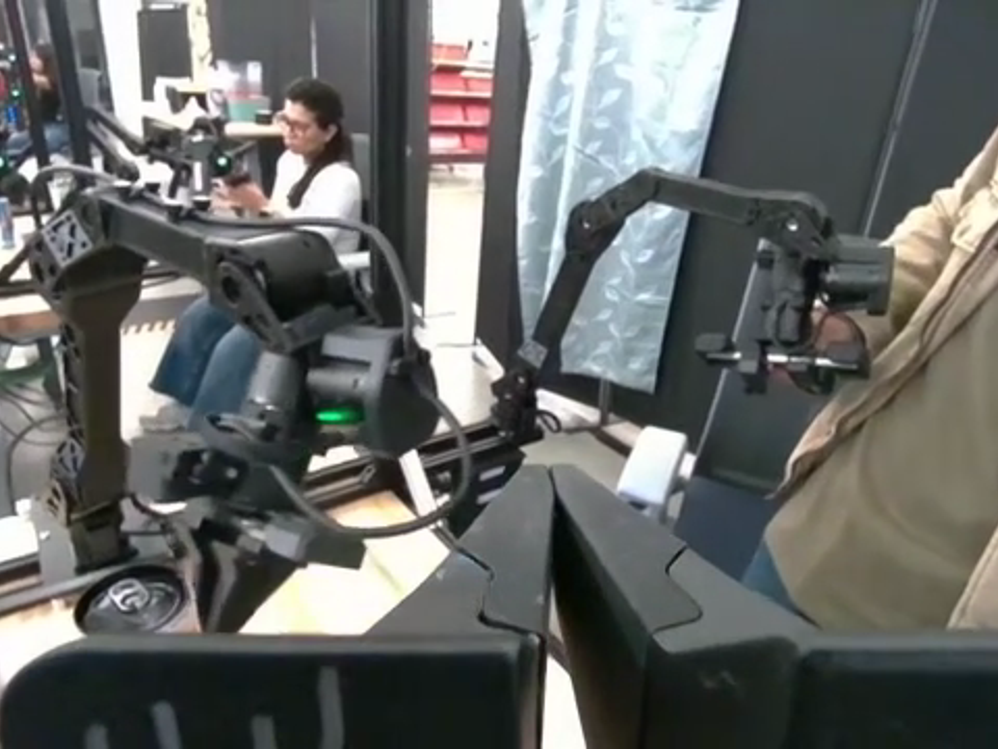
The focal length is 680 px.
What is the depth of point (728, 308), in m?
2.222
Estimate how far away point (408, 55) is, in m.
0.719
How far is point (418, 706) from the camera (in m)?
0.036
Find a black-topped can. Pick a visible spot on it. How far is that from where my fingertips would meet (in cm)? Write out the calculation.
Where the fingertips would meet: at (553, 498), depth ≈ 11.0 cm
Black-topped can: at (138, 602), depth ≈ 34.0 cm
Ahead = object depth − fingertip depth = 34.0 − 11.0 = 23.0 cm
Right of the fingertips ≈ -18.9 cm
Down from the fingertips ≈ 9.4 cm
Straight-line distance = √(ahead² + right² + down²) = √(23.0² + (-18.9)² + 9.4²) = 31.2 cm
